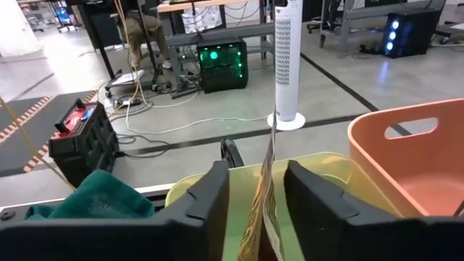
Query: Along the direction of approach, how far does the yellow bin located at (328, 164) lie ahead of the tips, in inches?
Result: about 2.5 in
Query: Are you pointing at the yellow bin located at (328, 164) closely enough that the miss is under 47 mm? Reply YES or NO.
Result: NO
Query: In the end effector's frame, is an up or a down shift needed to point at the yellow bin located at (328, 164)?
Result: down
